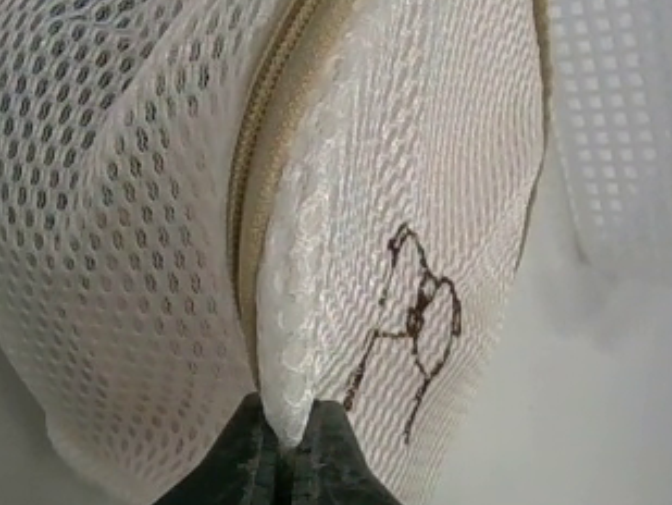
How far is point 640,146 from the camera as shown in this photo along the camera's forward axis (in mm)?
472

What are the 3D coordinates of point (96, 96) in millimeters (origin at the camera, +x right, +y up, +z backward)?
(-42, 27, -153)

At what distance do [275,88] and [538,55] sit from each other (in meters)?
0.106

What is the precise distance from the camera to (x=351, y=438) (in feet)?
0.388

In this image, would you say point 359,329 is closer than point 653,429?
Yes

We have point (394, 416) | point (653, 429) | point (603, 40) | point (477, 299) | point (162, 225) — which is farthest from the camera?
point (653, 429)

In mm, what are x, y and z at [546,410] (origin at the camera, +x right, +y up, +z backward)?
(125, -93, -498)

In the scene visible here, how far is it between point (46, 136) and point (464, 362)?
0.112 m

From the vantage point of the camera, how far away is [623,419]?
597 millimetres

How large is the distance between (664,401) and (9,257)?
2.006ft

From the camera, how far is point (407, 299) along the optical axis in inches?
6.99

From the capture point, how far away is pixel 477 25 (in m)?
0.180

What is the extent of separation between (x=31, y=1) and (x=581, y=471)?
465mm

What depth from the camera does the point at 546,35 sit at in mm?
212

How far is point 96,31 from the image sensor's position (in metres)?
0.157

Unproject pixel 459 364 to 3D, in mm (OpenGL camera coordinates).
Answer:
(31, -28, -212)

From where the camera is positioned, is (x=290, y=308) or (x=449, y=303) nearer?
(x=290, y=308)

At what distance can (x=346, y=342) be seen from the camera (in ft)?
0.507

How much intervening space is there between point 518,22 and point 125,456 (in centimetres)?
13.1

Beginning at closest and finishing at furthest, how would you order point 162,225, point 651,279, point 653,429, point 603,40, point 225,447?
1. point 225,447
2. point 162,225
3. point 603,40
4. point 651,279
5. point 653,429

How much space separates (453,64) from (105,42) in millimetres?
67

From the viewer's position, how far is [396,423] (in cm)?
18.6

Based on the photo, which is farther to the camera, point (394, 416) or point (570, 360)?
point (570, 360)
